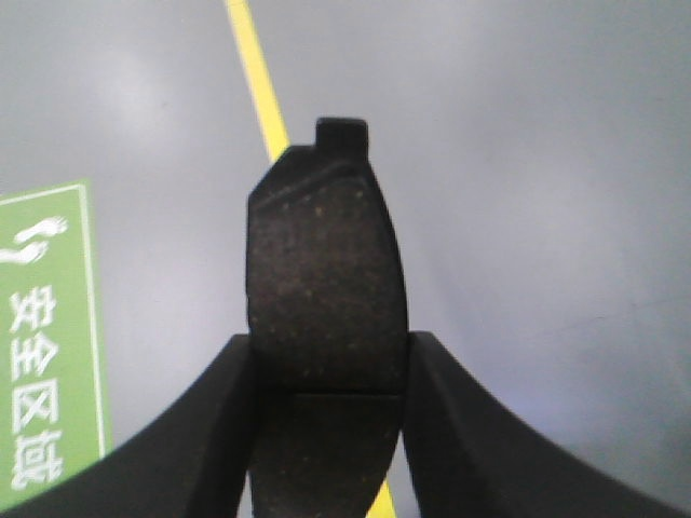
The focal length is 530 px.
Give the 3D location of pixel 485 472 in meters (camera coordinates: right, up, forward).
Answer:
(0.020, -0.031, 0.069)

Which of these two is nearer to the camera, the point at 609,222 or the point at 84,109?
the point at 609,222

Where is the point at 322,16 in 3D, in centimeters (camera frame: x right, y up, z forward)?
(-2.6, 61.8, 150.7)

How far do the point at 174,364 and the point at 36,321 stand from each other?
32.1 cm

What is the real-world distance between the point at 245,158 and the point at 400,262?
123.1 centimetres

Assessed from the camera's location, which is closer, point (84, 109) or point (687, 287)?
point (687, 287)

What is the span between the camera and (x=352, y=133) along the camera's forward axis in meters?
0.11

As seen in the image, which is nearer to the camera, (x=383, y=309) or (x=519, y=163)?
(x=383, y=309)

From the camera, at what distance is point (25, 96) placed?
4.577 feet

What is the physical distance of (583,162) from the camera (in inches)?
50.74

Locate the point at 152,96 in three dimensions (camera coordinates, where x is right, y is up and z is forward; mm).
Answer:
(-463, 362, 1389)

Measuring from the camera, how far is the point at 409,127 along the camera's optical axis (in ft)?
4.40

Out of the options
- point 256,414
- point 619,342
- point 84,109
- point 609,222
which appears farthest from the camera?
point 84,109

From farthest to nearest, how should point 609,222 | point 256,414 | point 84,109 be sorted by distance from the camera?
point 84,109, point 609,222, point 256,414

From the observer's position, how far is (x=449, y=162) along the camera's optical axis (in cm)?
129.7

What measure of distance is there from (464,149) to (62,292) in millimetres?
985

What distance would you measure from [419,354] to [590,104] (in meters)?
1.46

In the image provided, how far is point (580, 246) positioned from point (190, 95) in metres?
1.02

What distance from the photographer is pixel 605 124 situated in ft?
4.38

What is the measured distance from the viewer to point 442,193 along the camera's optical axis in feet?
4.13

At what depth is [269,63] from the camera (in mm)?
1439

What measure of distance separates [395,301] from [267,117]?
1.30 metres

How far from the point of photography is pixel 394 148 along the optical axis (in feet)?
4.32
